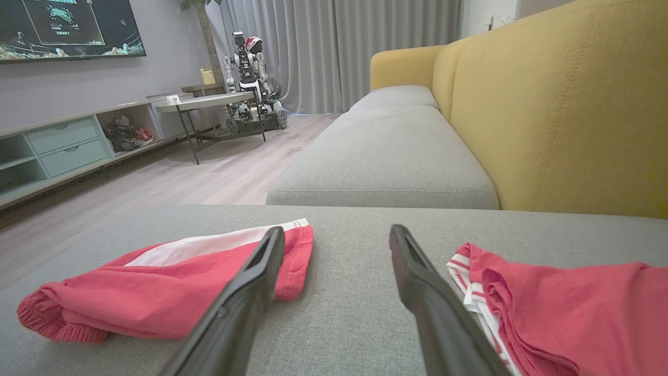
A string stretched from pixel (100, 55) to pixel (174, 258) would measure 9.0 ft.
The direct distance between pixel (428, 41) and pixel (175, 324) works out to 12.6 ft.
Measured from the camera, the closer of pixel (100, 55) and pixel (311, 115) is pixel (100, 55).
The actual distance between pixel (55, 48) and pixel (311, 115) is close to 8.5 ft.
